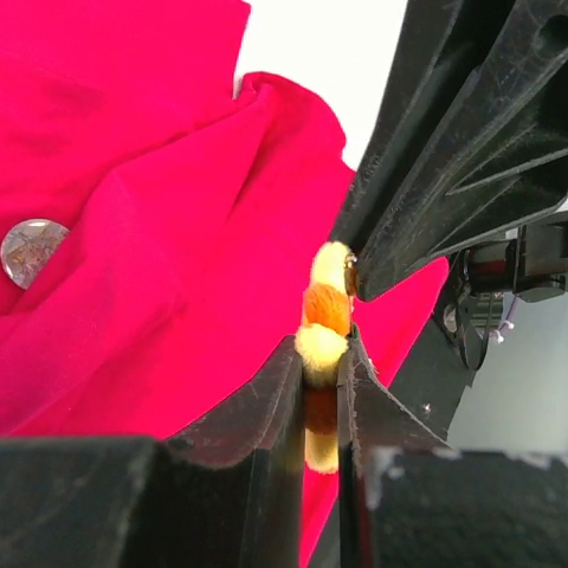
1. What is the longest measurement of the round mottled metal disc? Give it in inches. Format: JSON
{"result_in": 1.5}
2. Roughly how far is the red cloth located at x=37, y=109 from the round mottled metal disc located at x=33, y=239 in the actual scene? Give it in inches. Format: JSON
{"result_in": 3.1}
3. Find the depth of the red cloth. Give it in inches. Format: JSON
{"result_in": 11.8}
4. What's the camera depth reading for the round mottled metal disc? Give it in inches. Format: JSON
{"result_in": 11.5}
